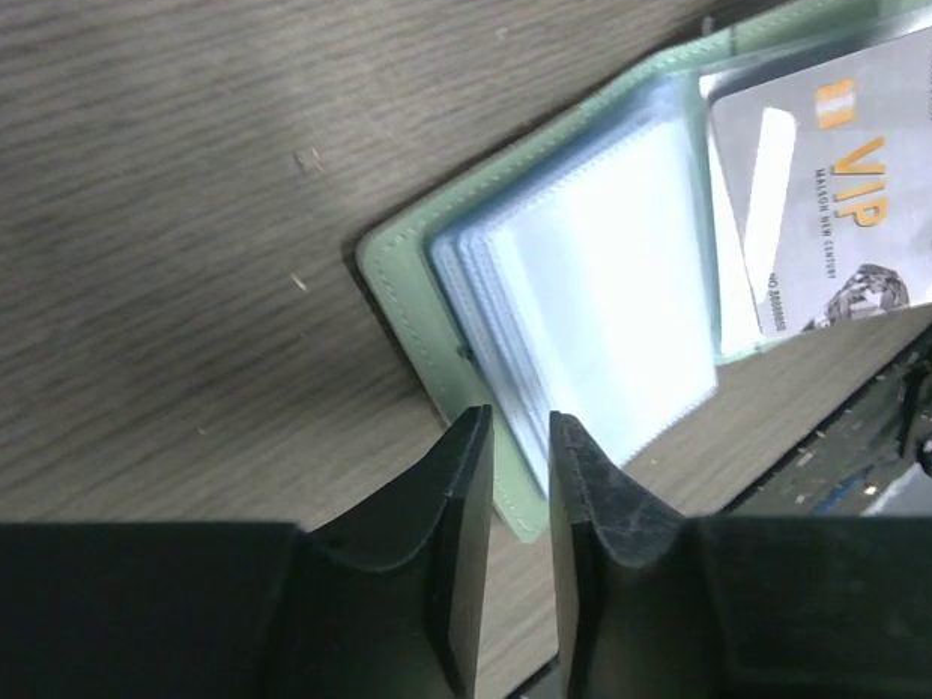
For the silver VIP card at (836, 139) to stay on its side of the gripper but get farther away, must it move left or right in the camera's view?
a) right
b) left
a) right
Would a small rightward step of the gripper, as seen by the wrist camera, shrink its side-to-side gap to the silver VIP card at (836, 139)?
a) no
b) yes
b) yes
